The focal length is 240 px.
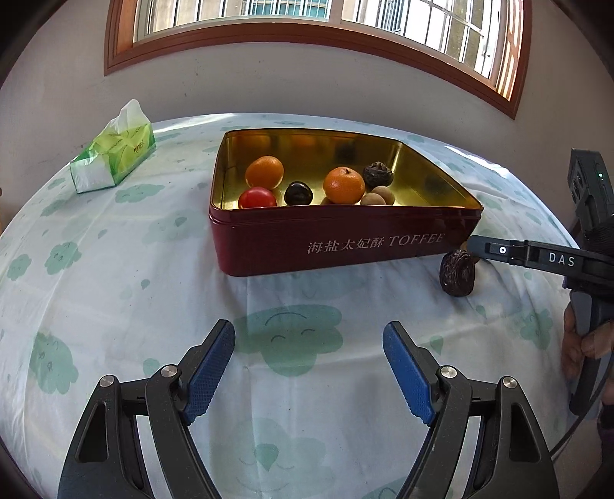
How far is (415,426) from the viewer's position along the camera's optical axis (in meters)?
0.093

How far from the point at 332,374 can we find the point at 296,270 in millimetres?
74

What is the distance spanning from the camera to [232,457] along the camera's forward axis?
7.6 cm

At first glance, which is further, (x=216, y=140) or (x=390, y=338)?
(x=216, y=140)

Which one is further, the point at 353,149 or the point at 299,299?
the point at 353,149

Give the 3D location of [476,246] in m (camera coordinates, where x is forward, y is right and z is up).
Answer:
(0.169, 0.147, 0.012)

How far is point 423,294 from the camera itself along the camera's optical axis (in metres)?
0.159

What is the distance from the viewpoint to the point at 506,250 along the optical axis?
5.46 inches

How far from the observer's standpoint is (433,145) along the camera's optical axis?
1.716ft

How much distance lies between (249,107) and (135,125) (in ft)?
1.405

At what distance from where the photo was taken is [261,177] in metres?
0.209

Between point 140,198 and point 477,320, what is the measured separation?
0.346m

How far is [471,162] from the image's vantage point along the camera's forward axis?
502 millimetres

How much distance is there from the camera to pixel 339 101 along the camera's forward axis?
0.581m

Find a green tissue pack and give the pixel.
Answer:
(115,154)

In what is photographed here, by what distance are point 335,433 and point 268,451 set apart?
3.3 cm

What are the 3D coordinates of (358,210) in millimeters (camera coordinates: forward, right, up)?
(137, 30, 29)

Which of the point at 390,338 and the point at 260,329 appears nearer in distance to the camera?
the point at 390,338
